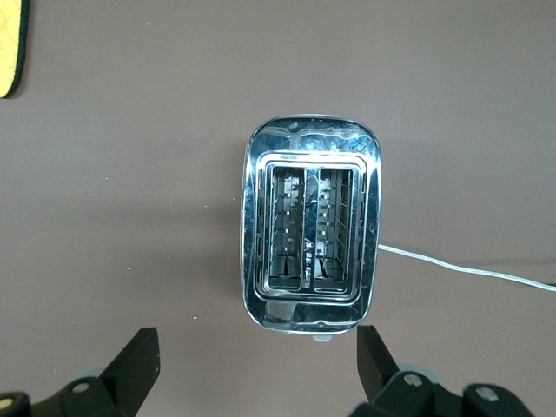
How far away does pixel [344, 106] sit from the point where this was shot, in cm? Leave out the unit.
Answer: 53.3
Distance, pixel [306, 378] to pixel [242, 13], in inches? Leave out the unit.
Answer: 24.2
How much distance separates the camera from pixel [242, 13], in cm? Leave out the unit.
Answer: 52.4
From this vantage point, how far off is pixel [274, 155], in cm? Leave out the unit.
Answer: 36.6
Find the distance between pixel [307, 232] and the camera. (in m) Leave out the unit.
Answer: 0.373
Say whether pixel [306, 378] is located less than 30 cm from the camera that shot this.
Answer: No
